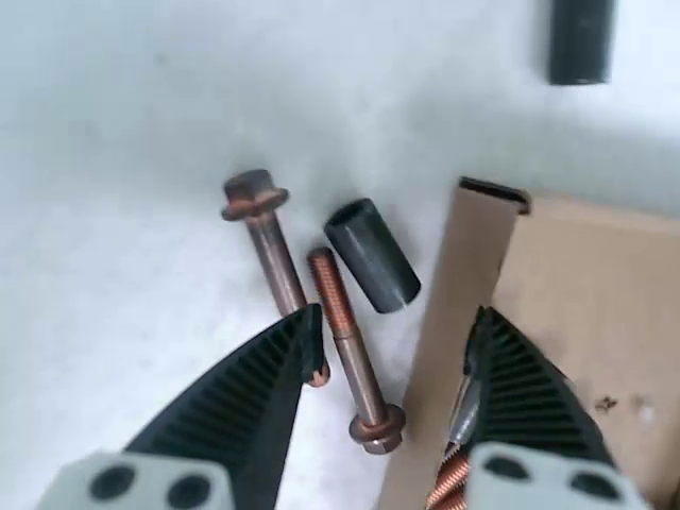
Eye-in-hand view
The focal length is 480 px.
Give me the longest visible dimension of the black sleeve. Use centimeters. 3.7
I'd like to know the width of the black sleeve. Use centimeters. 1.7
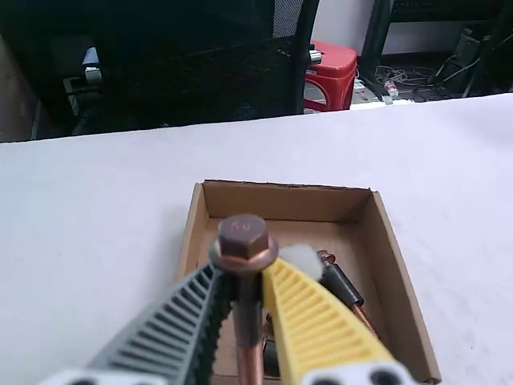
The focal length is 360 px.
I'd like to know the width of the bolt. Use centimeters. 1.6
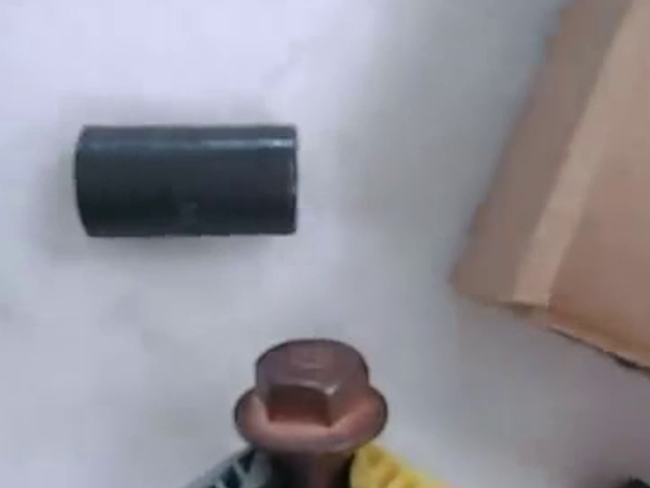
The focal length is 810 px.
I'd like to know the width of the loose black sleeve. Use centimeters. 1.8
